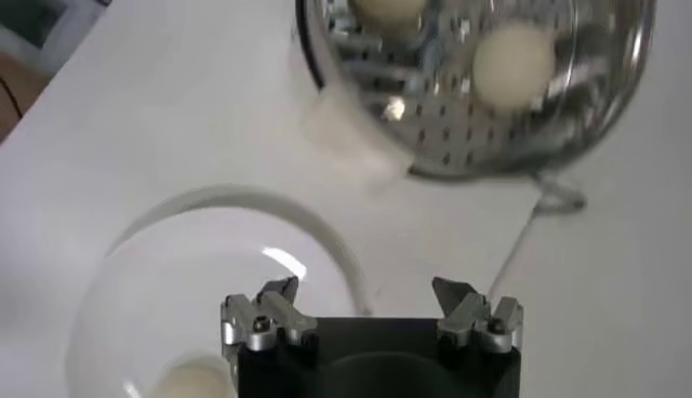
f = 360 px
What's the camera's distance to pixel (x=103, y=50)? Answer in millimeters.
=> Roughly 386 millimeters.
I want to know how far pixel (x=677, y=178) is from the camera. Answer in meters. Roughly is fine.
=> Looks like 0.57 meters.
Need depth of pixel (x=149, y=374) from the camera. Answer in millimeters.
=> Somewhere near 411 millimeters.
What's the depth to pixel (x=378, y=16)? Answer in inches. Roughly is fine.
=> Estimated at 12 inches.
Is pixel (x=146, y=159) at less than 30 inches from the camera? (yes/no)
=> yes
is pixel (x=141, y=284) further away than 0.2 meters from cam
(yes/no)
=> yes
